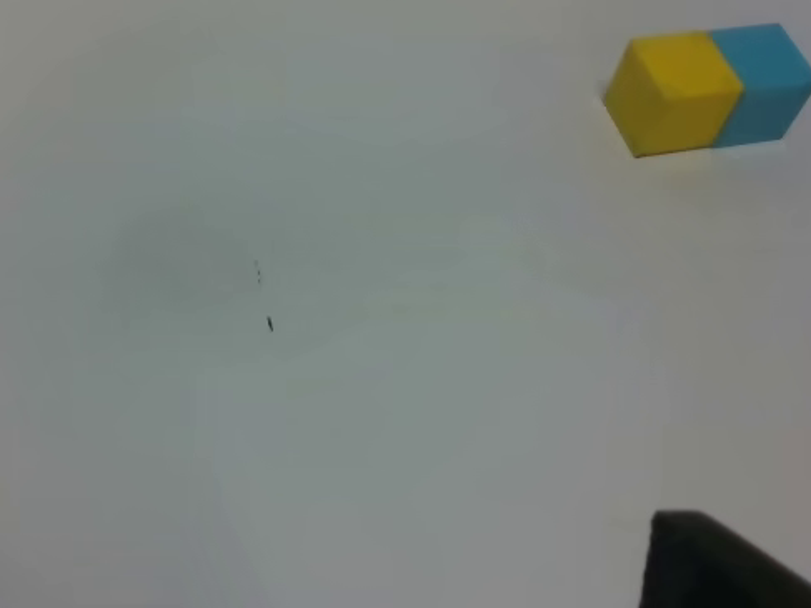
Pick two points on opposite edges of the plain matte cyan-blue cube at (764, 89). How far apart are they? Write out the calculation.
Real size ≈ 5.2 cm
Edges: (763, 25), (766, 140)
Apparent size = √((766 - 763)² + (140 - 25)²) = 115 px
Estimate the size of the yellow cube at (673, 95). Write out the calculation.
Real size ≈ 5.1 cm
Edges: (666, 36), (681, 148)
Apparent size = √((681 - 666)² + (148 - 36)²) = 113 px
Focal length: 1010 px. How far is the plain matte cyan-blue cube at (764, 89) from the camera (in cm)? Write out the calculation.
Distance from the camera = focal length · real size / apparent size = 1010 · 5.2 / 115 = 45.7 cm
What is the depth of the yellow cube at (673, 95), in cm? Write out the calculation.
Distance from the camera = focal length · real size / apparent size = 1010 · 5.1 / 113 = 45.6 cm
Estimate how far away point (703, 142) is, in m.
0.473
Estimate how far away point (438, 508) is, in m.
0.367
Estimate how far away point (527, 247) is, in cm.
43.9
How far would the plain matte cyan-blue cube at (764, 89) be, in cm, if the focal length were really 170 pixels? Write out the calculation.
Distance from the camera = focal length · real size / apparent size = 170 · 5.2 / 115 = 7.7 cm
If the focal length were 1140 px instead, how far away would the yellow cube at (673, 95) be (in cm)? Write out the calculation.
Distance from the camera = focal length · real size / apparent size = 1140 · 5.1 / 113 = 51.5 cm
